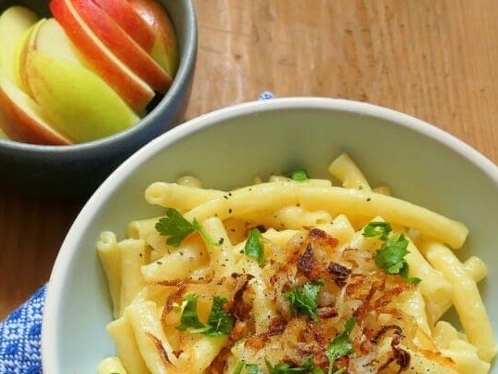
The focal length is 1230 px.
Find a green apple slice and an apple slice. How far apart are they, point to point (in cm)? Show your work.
Green apple slice: pixel (76, 98), depth ≈ 51.0 cm
Apple slice: pixel (100, 55), depth ≈ 51.9 cm
Gap in the image plane ≈ 2.2 cm
Depth gap = 51.9 − 51.0 = 0.9 cm
Distance = √(gap in the image plane² + depth gap²) = √(2.2² + 0.9²) = 2.4 cm
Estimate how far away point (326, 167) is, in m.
0.50
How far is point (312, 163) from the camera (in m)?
0.50
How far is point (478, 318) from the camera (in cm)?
46.9
